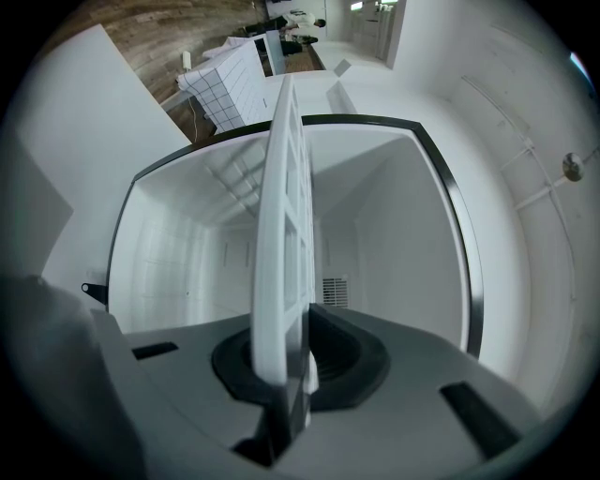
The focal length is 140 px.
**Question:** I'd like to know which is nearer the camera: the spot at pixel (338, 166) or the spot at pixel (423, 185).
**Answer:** spot at pixel (423, 185)

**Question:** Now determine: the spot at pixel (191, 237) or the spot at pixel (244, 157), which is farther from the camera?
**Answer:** spot at pixel (191, 237)

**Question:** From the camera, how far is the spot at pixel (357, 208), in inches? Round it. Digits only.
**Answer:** 10

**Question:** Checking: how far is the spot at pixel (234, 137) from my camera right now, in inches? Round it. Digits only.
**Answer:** 5

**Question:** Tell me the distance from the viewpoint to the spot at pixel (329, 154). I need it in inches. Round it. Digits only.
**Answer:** 6

